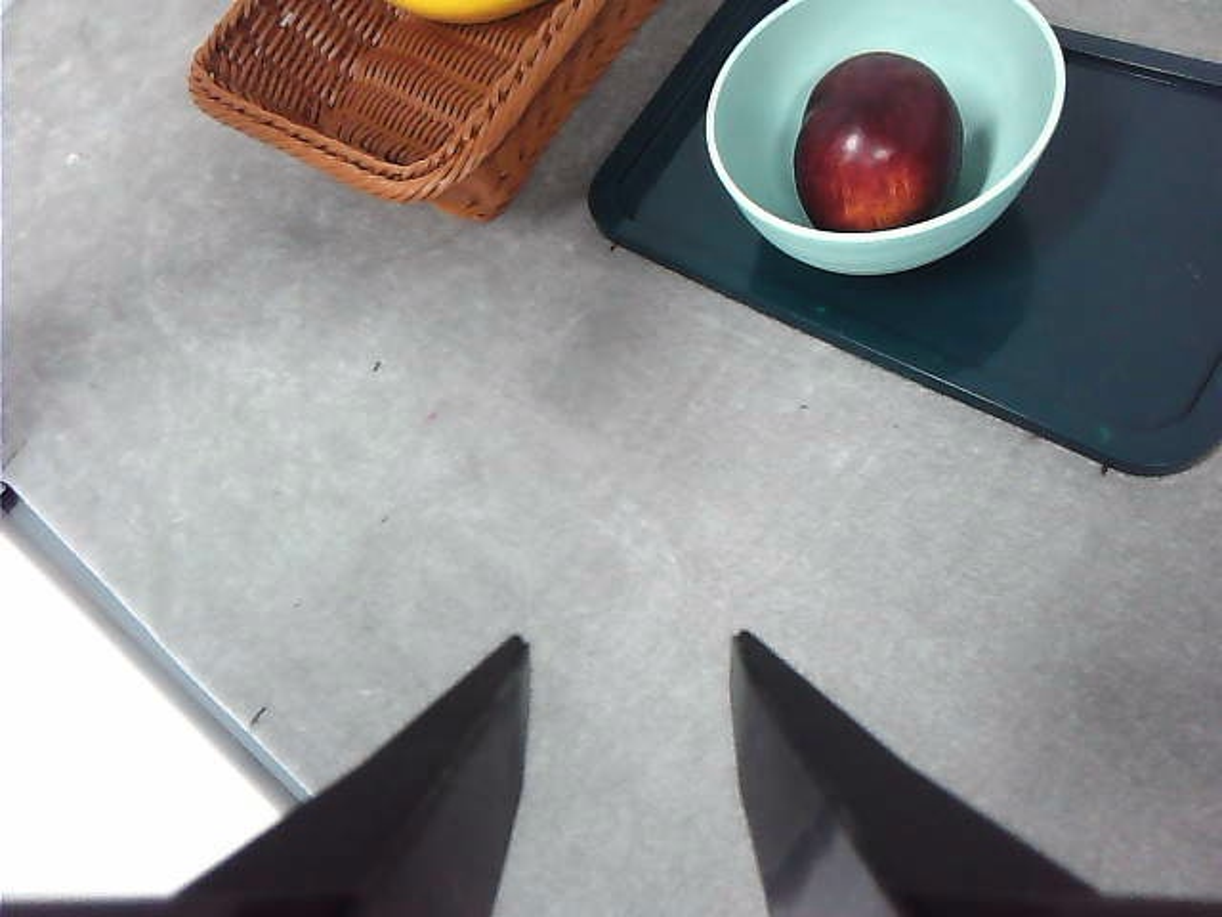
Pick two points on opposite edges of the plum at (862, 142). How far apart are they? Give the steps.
Physical size: about 5.6 cm
Endpoints: (797, 142), (959, 142)
Size in the image = 959 - 797 = 162 px
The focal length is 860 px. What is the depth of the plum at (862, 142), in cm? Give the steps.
Depth = focal length * physical size / size in the image = 860 * 5.6 / 162 = 29.7 cm
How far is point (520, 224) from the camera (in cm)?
40.8
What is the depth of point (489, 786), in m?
0.10
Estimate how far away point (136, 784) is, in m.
0.35
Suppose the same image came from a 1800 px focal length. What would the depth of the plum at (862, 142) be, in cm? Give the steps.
Depth = focal length * physical size / size in the image = 1800 * 5.6 / 162 = 62.2 cm
